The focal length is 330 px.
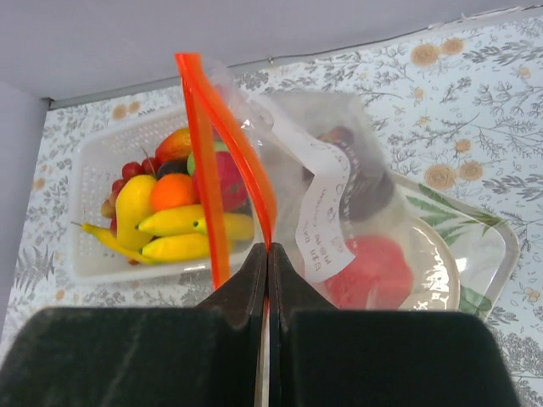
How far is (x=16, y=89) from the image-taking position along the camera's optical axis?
782mm

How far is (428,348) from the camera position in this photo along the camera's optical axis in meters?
0.032

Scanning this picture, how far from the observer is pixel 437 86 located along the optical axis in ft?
1.649

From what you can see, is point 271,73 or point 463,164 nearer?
point 463,164

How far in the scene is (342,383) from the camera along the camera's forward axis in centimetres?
3.0

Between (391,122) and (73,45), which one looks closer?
(391,122)

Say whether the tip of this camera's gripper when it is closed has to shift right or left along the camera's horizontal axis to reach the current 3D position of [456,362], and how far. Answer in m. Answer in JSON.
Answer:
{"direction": "right", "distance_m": 0.019}

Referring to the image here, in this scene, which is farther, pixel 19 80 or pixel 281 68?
pixel 19 80

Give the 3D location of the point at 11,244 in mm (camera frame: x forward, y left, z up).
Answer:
(760, 601, -86)

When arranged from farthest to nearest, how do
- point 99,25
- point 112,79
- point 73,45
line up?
point 112,79 → point 73,45 → point 99,25

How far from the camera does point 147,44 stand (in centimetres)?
61.3

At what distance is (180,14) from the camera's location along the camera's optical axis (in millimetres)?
539

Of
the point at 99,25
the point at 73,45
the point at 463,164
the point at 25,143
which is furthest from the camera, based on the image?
the point at 25,143

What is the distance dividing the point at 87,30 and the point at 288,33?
35.3 centimetres

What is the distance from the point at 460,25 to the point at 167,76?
548 millimetres

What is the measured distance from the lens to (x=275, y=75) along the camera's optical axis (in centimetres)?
60.8

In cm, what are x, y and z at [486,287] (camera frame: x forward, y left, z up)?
(41.8, -27.2, -10.1)

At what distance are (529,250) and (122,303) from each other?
645 mm

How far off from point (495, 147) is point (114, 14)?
62.1cm

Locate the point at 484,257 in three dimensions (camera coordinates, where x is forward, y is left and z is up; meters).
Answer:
(0.429, -0.275, -0.065)

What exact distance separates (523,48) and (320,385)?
61.8 cm

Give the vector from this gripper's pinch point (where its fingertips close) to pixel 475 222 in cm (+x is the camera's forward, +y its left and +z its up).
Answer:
(29.2, -27.3, -0.1)

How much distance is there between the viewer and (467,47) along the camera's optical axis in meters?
0.500

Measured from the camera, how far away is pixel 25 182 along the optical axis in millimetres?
793

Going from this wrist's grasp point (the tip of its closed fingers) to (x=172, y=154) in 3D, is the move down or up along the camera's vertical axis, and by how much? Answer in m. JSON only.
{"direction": "up", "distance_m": 0.105}

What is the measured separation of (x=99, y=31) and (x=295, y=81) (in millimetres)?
359

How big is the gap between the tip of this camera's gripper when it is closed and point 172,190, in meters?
0.336
